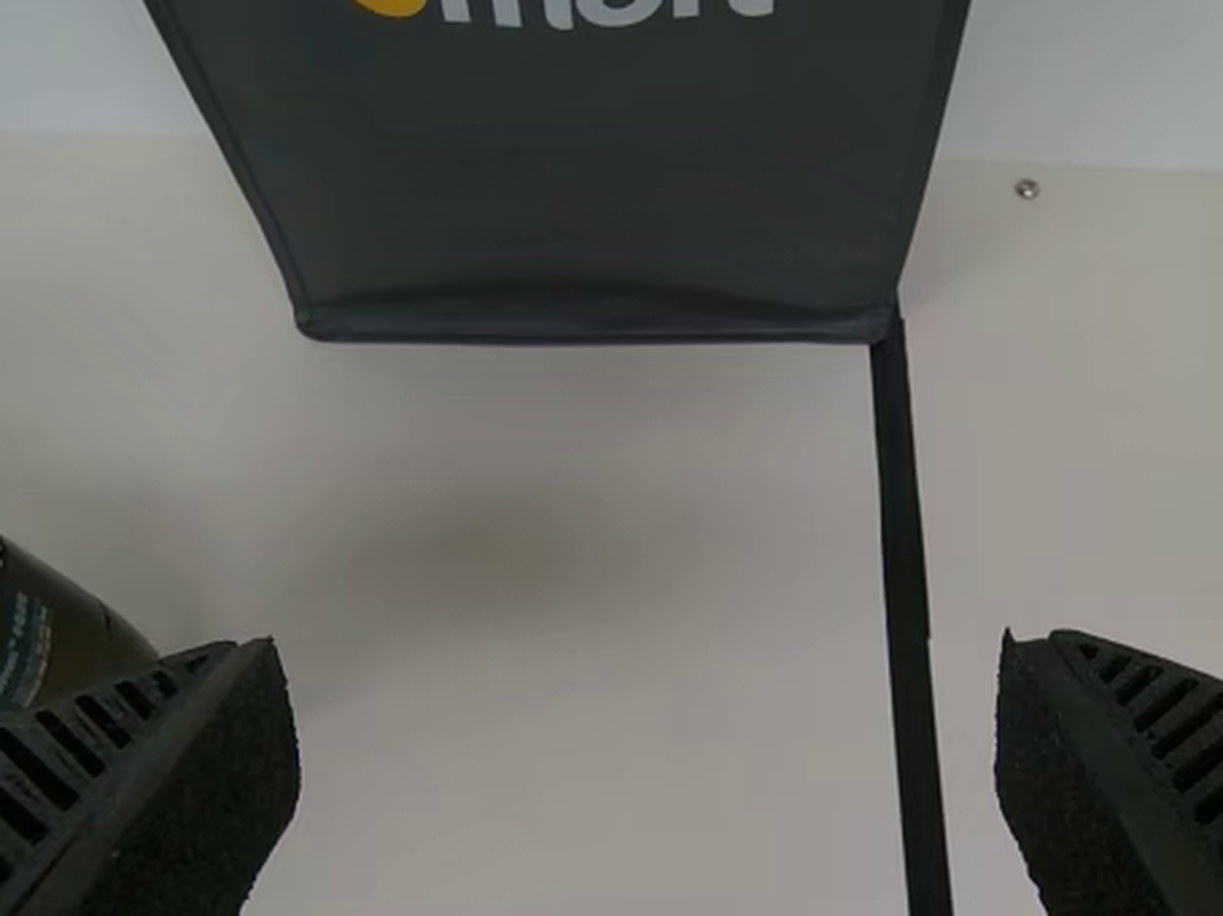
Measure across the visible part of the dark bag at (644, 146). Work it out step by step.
Actual span ≈ 28.9 cm
Endpoints: (222, 146), (933, 146)
Span in pixels = 933 − 222 = 711 px
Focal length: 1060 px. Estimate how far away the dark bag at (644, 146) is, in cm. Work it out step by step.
Distance = focal length × actual span / span in pixels = 1060 × 28.9 / 711 = 43.1 cm
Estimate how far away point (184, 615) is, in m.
0.461
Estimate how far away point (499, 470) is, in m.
0.498
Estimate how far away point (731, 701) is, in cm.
45.4
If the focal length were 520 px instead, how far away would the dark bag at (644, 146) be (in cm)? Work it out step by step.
Distance = focal length × actual span / span in pixels = 520 × 28.9 / 711 = 21.1 cm
